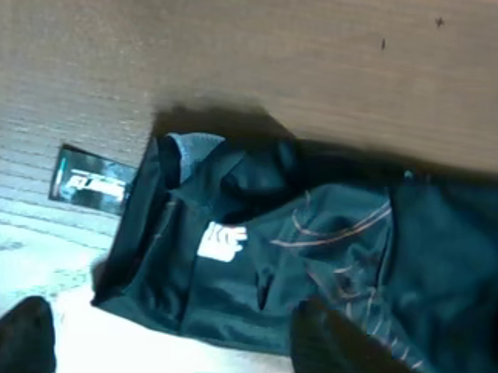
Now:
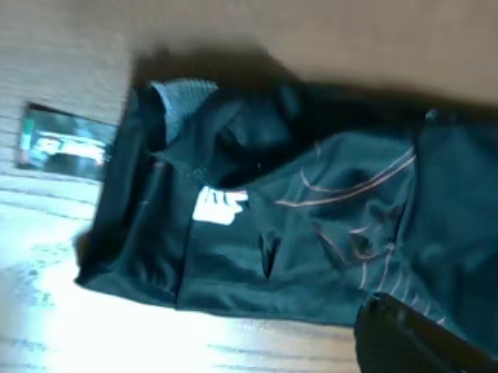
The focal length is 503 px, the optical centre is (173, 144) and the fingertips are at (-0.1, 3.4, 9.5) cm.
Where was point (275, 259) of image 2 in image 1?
[268, 295]
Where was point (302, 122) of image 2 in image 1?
[296, 173]
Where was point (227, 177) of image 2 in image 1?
[229, 214]
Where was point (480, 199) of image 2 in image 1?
[452, 252]
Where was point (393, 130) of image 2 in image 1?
[373, 184]
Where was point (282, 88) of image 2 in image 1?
[280, 144]
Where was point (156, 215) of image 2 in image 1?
[166, 247]
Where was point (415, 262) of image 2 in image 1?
[395, 307]
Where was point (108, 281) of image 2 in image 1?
[121, 304]
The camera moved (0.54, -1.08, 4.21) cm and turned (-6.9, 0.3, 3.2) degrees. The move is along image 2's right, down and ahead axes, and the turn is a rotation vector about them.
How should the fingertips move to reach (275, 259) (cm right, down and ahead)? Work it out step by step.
In image 1: (268, 295)
Lens distortion: small
Without the rotation = (268, 295) rotated by (6.9, -0.3, -3.2) degrees = (269, 226)
Disparity in y = 226 - 259 = -33 px
Pixels from centre = 226 - 144 = 82 px
Depth = (focal length * move down - pixels from centre * move ahead) / disparity = (503 * (-1.08) - 82 * 4.21) / (-33) = (-543.24 - 345.22) / (-33) = -888.46 / (-33) = 26.9 cm
Right of the camera = (x - centre x) * depth / focal length = (275 - 173) * 26.9 / 503 = 5.5 cm
Down from the camera = (y - centre y) * depth / focal length = (259 - 144) * 26.9 / 503 = 6.2 cm
Offset = (right, down, depth) - fingertips = (5.5, 6.2, 26.9) - (-0.1, 3.4, 9.5) = (5.6, 2.8, 17.4) cm
Between the fingers? no
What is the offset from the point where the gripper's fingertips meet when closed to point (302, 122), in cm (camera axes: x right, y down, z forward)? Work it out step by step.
In image 1: (296, 173)
Lens distortion: small
Without the rotation = (296, 173) rotated by (6.9, -0.3, -3.2) degrees = (293, 106)
Disparity in y = 106 - 122 = -16 px
Pixels from centre = 106 - 144 = -38 px
Depth = (focal length * move down - pixels from centre * move ahead) / disparity = (503 * (-1.08) - (-38) * 4.21) / (-16) = (-543.24 - (-159.98)) / (-16) = -383.26 / (-16) = 24.0 cm
Right of the camera = (x - centre x) * depth / focal length = (302 - 173) * 24.0 / 503 = 6.2 cm
Down from the camera = (y - centre y) * depth / focal length = (122 - 144) * 24.0 / 503 = -1.0 cm
Offset = (right, down, depth) - fingertips = (6.2, -1.0, 24.0) - (-0.1, 3.4, 9.5) = (6.3, -4.4, 14.5) cm
Between the fingers? no
